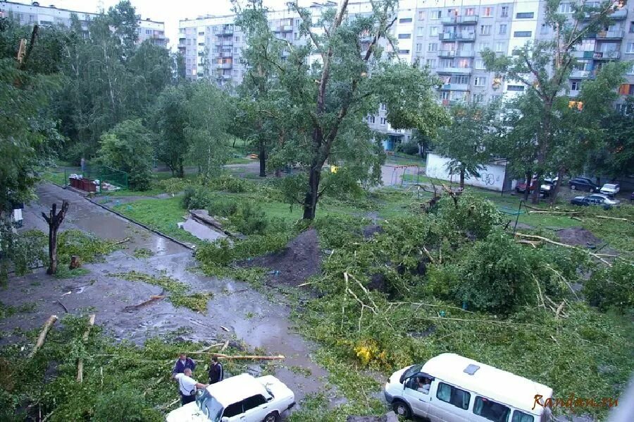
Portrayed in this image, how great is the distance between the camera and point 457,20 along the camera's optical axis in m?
55.6

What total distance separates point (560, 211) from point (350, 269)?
20.1 m

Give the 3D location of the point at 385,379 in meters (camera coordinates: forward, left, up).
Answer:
(11.27, -1.67, -4.08)

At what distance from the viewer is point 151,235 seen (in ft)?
75.4

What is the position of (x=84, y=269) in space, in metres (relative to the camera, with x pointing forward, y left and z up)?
(17.69, 8.85, -2.24)

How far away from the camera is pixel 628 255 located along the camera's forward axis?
765 inches

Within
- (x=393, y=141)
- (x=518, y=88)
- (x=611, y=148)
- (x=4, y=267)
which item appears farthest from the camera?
(x=393, y=141)

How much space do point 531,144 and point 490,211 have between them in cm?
1877

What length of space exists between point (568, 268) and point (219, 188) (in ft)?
82.1

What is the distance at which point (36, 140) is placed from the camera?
12094 mm

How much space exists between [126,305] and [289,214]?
14.9 meters

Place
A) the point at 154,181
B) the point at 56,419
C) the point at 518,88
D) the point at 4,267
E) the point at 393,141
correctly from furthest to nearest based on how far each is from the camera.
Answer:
1. the point at 393,141
2. the point at 518,88
3. the point at 154,181
4. the point at 4,267
5. the point at 56,419

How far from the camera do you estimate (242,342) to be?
12.6m

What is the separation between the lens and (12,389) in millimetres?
9781

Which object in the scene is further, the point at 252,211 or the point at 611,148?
the point at 611,148

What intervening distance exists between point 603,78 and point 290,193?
78.8 ft

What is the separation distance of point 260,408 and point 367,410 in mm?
2286

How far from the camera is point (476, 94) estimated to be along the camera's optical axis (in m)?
54.7

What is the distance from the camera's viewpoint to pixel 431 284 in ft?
51.4

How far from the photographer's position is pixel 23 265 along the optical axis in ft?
46.0

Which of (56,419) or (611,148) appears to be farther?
(611,148)

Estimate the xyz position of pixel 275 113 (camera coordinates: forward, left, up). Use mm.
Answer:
(20562, 1827, 4293)

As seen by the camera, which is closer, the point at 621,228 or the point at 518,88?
the point at 621,228
